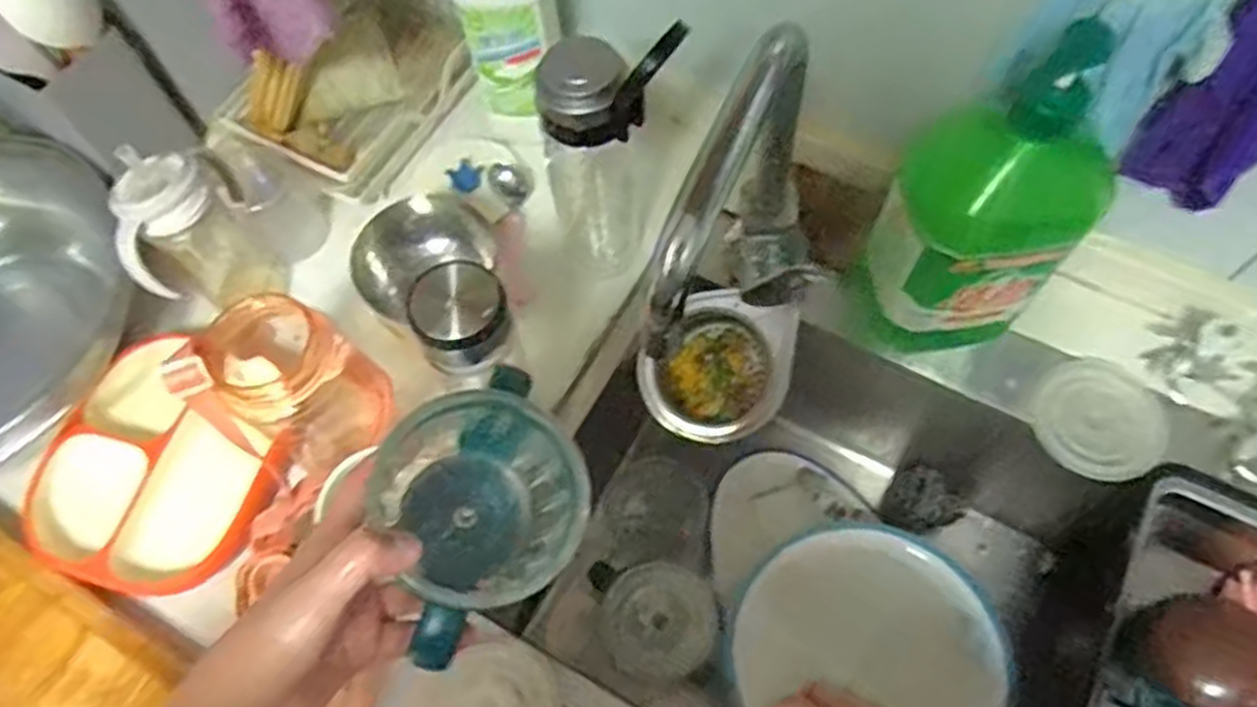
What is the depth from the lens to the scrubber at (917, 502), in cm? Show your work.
Opposite edges: (892, 477), (964, 515)
Real size parallel to the image plane ≈ 8.1 cm
Size in pixels = √((964 - 892)² + (515 - 477)²) = 81 px
Focal length ≈ 810 px
Depth = focal length · real size / size in pixels = 810 · 8.1 / 81 = 81.0 cm
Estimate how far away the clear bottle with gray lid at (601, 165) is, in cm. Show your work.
Opposite edges: (674, 22), (614, 274)
Real size parallel to the image plane ≈ 20.7 cm
Size in pixels = √((674 - 614)² + (274 - 22)²) = 259 px
Depth = focal length · real size / size in pixels = 810 · 20.7 / 259 = 64.7 cm
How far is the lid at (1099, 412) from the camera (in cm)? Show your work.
Opposite edges: (1029, 420), (1169, 420)
Real size parallel to the image plane ≈ 11.4 cm
Size in pixels = 1169 - 1029 = 140 px
Depth = focal length · real size / size in pixels = 810 · 11.4 / 140 = 66.0 cm
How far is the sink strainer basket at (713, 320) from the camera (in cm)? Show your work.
Opposite edges: (635, 366), (793, 366)
Real size parallel to the image plane ≈ 14.4 cm
Size in pixels = 793 - 635 = 158 px
Depth = focal length · real size / size in pixels = 810 · 14.4 / 158 = 73.8 cm
